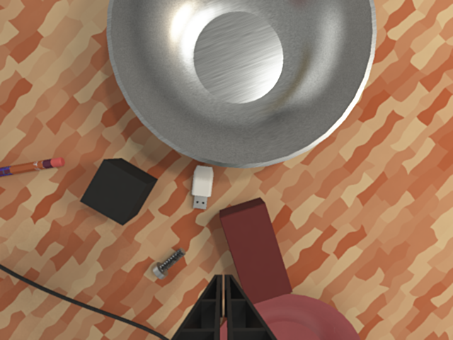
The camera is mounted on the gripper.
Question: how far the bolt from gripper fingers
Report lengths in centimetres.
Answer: 12.0

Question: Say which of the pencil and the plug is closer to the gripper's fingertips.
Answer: plug

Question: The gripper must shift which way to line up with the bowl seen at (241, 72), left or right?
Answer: right

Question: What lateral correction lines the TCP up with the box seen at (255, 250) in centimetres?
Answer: right by 2.7

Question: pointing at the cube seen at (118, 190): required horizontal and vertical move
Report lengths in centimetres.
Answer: left by 8.3, up by 4.2

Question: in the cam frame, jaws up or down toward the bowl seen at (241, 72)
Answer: up

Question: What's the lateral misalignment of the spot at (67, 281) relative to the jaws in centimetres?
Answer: left by 14.8

